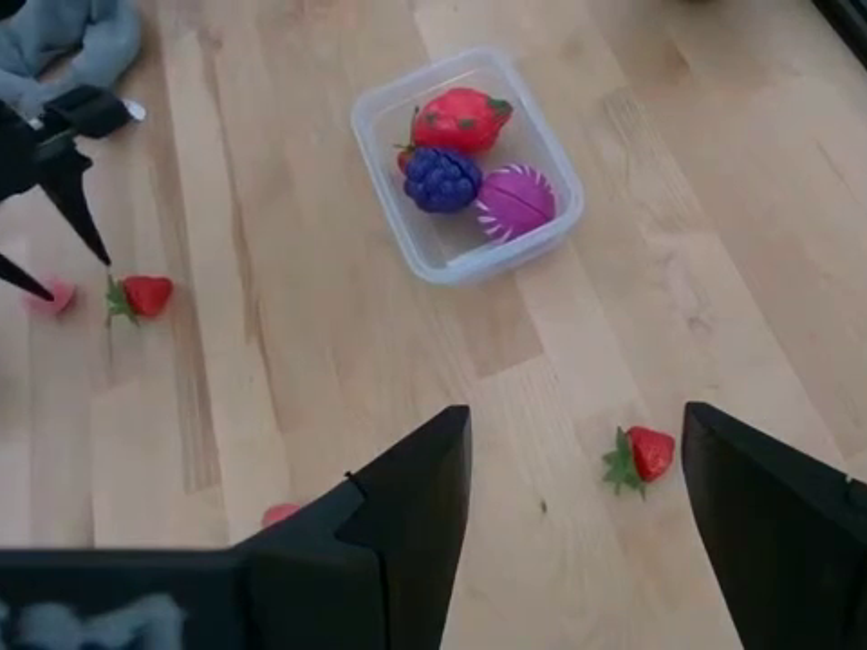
Q: Does a band rising from the image's bottom edge touch the strawberry @ x=638, y=461 before it touches the magenta ball?
A: yes
Q: Trimming one side off the image so that the strawberry @ x=638, y=461 stays in, which side goes, the left or right?
A: left
